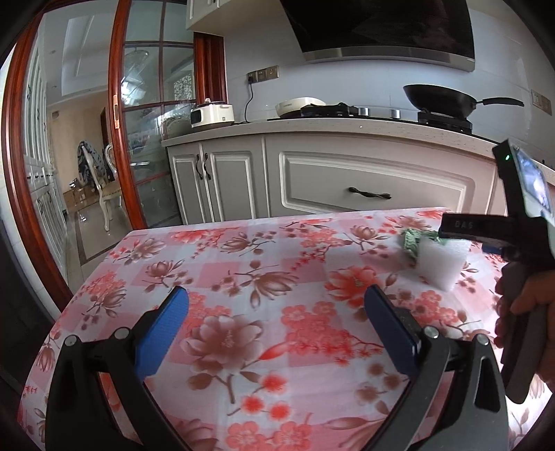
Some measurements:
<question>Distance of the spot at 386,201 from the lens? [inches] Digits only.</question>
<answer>21.2</answer>
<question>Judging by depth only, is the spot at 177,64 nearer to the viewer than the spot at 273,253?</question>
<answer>no</answer>
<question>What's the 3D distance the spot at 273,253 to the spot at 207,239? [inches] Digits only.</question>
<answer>5.0</answer>
